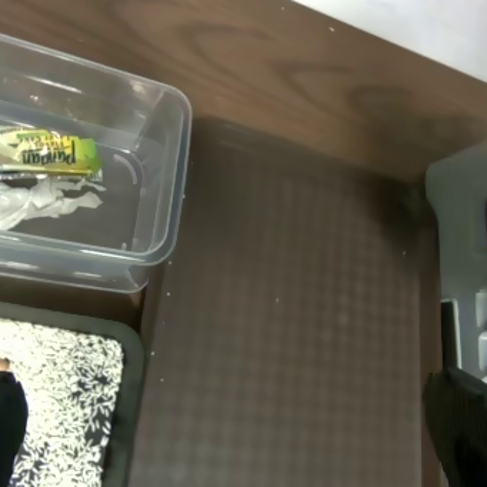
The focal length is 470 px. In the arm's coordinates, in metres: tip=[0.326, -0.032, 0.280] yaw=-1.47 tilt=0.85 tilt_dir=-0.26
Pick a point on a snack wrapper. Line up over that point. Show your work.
Snack wrapper: pixel (6, 153)
Going straight down, the gripper lands at: (79, 385)
Offset right in the picture ≈ -0.074 m
Offset up in the picture ≈ 0.167 m
Picture right, in the arm's axes = (cos(yaw), sin(yaw)) = (cos(-1.47), sin(-1.47)) = (0.101, -0.995)
Picture up, in the arm's axes = (-sin(yaw), cos(yaw)) = (0.995, 0.101)
Move = offset right × picture right + offset up × picture up = -0.074 × (0.101, -0.995) + 0.167 × (0.995, 0.101) = (0.159, 0.090) m
Target = tip + move = (0.326, -0.032) + (0.159, 0.090) = (0.485, 0.058) m
Length of the move = √(0.159² + 0.090²) = 0.183 m
Already lined up (within 0.02 m)? 0.183 ≥ 0.02, so no
